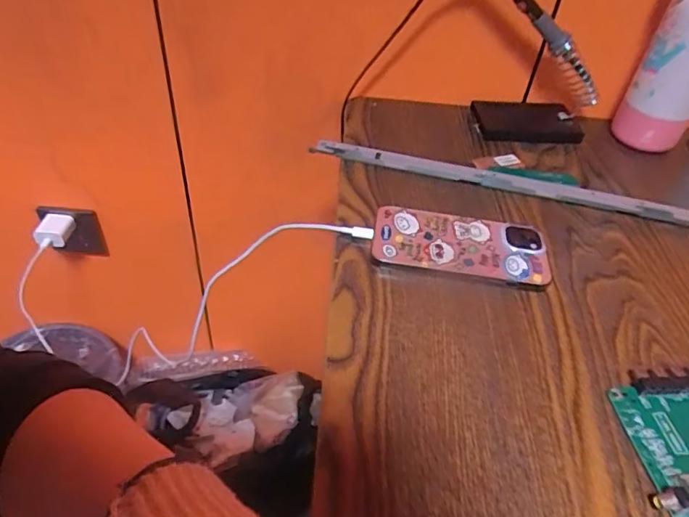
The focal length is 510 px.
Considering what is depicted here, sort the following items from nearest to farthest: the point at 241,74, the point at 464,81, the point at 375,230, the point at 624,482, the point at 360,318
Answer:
the point at 624,482 < the point at 360,318 < the point at 375,230 < the point at 241,74 < the point at 464,81

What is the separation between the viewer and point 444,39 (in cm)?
54.9

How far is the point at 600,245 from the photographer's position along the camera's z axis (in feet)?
1.47

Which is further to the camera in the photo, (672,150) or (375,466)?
(672,150)

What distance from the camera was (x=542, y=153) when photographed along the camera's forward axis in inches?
21.30

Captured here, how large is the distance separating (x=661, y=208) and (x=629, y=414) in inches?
9.18

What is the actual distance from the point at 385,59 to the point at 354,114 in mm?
66

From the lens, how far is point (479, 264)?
16.12 inches

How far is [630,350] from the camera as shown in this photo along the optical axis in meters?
0.37

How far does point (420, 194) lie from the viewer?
49.0 centimetres

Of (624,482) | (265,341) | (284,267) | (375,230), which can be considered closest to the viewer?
(624,482)

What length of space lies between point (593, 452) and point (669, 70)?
38.2 cm

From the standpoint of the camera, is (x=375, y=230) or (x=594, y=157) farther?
(x=594, y=157)

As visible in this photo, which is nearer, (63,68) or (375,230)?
(375,230)

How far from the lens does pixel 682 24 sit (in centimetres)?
46.3

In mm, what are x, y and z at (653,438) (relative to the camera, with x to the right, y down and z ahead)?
(192, 112, 319)

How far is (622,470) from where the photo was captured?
12.08 inches

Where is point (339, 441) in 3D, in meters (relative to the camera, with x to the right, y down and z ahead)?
(-0.003, 0.111, 0.311)

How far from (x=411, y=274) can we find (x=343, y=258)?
0.186ft

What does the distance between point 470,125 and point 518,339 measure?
0.28 m

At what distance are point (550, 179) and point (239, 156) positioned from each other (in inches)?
17.11

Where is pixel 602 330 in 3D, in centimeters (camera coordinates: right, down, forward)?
(19.2, 5.3, 38.3)

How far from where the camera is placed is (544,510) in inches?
11.42
